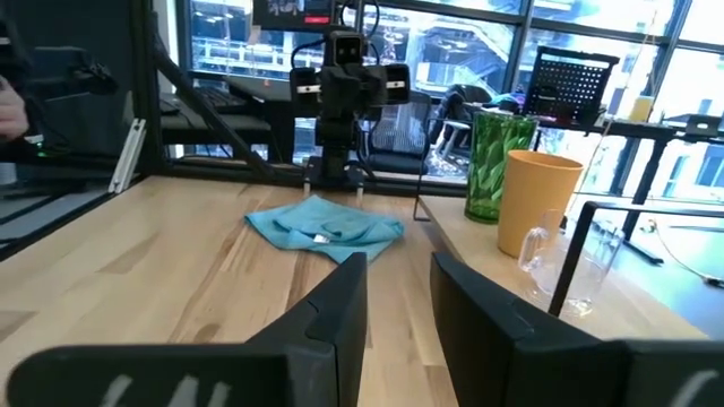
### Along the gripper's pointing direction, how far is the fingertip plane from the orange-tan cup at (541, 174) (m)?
Roughly 0.306 meters

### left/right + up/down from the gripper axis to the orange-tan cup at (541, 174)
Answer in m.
Right 0.182 meters, then down 0.058 meters

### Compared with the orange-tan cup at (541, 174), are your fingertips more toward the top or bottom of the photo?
Bottom

